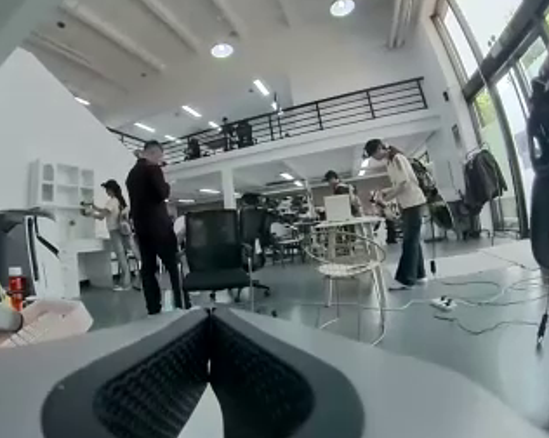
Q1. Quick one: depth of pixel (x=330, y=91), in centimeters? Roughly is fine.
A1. The camera is 577 centimeters from pixel (x=330, y=91).

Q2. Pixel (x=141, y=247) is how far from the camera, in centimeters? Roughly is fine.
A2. That's 221 centimeters.

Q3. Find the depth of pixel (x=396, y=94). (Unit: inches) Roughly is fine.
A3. About 211 inches.

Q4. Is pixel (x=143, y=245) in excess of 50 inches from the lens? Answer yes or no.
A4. yes

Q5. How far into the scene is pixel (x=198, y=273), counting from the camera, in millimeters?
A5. Close to 2054 millimeters.

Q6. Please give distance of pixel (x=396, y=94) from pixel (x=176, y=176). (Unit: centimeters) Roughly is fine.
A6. 579 centimeters

